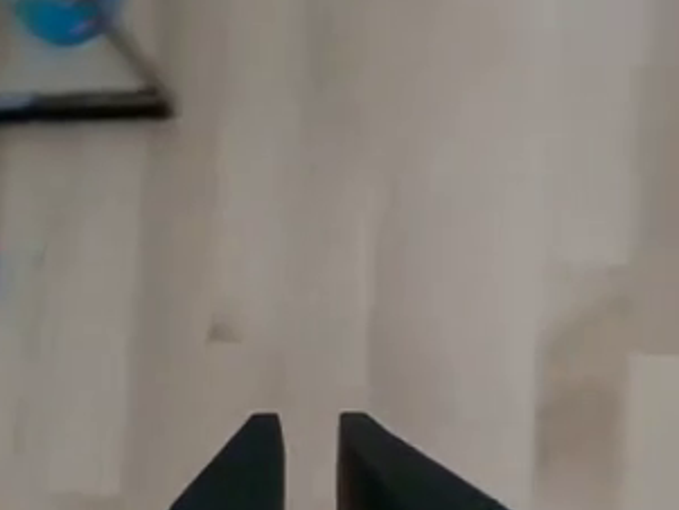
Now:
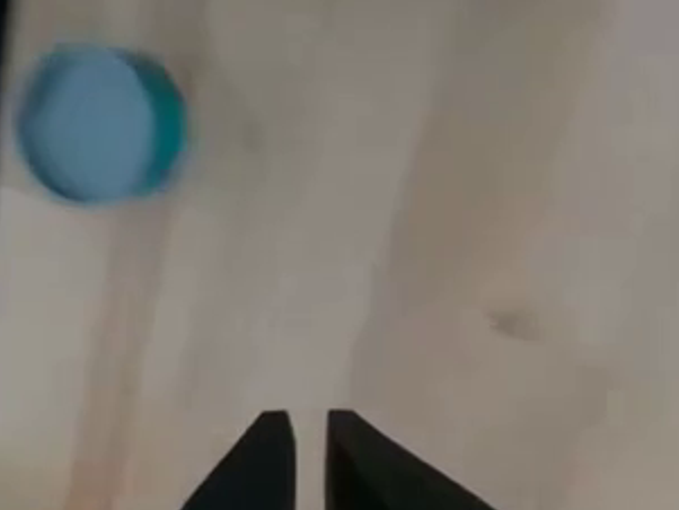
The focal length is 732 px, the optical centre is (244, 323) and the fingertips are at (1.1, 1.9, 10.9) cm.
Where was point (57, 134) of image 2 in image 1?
out of view
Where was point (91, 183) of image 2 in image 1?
out of view
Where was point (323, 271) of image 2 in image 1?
[96, 331]
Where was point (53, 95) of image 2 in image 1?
out of view
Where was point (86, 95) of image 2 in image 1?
out of view
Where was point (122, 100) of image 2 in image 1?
out of view
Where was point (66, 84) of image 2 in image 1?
out of view
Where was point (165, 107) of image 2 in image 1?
out of view
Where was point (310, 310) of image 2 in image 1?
[92, 359]
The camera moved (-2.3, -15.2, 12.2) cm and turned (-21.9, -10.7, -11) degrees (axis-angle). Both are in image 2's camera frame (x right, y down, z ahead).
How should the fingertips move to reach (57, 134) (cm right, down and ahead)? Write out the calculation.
Match in image 1: out of view, so can't triangulate
Depth ≈ 30.2 cm
Right of the camera = (x − centre x) × depth ÷ focal length = (57 − 244) × 30.2 ÷ 732 = -7.7 cm
Down from the camera = (y − centre y) × depth ÷ focal length = (134 − 323) × 30.2 ÷ 732 = -7.8 cm
Offset = (right, down, depth) − fingertips = (-7.7, -7.8, 30.2) − (1.1, 1.9, 10.9) = (-8.8, -9.7, 19.3) cm
Would the fingertips close on that exact spot? no
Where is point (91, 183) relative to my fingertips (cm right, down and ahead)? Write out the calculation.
Match in image 1: out of view, so can't triangulate
Depth ≈ 30.3 cm
Right of the camera = (x − centre x) × depth ÷ focal length = (91 − 244) × 30.3 ÷ 732 = -6.3 cm
Down from the camera = (y − centre y) × depth ÷ focal length = (183 − 323) × 30.3 ÷ 732 = -5.8 cm
Offset = (right, down, depth) − fingertips = (-6.3, -5.8, 30.3) − (1.1, 1.9, 10.9) = (-7.4, -7.7, 19.4) cm
Would the fingertips close on that exact spot? no
